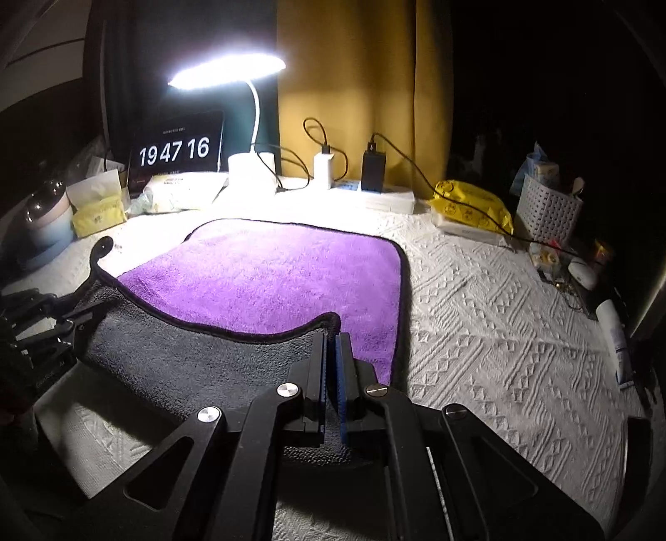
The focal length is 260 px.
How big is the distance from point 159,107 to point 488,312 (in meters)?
0.76

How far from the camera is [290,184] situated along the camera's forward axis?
1.615 ft

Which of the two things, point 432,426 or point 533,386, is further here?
point 533,386

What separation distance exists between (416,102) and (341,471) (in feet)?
1.57

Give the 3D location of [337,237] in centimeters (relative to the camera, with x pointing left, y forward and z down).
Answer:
(-0.9, 33.9, -4.6)

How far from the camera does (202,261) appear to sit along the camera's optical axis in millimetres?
285

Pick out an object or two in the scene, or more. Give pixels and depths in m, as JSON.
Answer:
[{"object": "bedspread", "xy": [500, 316], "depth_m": 0.231}]

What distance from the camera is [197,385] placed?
0.14 metres

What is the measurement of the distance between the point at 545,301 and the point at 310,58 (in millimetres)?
533

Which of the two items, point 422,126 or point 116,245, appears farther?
point 422,126

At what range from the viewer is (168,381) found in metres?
0.14

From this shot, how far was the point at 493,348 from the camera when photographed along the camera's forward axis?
19.9 centimetres

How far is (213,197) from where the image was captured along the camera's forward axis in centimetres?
42.2

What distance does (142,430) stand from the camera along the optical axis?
0.11 metres

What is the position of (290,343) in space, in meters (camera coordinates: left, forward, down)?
(0.026, 0.162, 0.047)

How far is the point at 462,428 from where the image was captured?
5.6 cm

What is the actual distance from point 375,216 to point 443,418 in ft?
1.21

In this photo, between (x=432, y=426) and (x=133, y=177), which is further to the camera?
(x=133, y=177)
